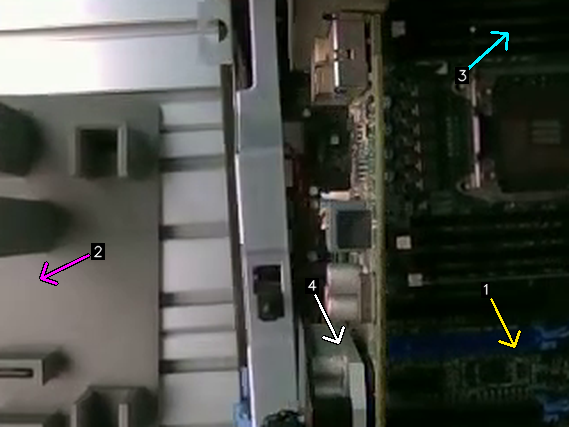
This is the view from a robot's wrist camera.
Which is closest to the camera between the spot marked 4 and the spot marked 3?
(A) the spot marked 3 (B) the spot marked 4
(B)
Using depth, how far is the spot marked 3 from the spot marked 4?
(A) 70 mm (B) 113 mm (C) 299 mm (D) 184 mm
(C)
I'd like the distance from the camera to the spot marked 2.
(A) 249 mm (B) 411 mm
(B)
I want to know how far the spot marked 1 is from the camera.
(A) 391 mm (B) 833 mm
(A)
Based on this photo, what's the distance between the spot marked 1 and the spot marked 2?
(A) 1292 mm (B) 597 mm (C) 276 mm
(C)
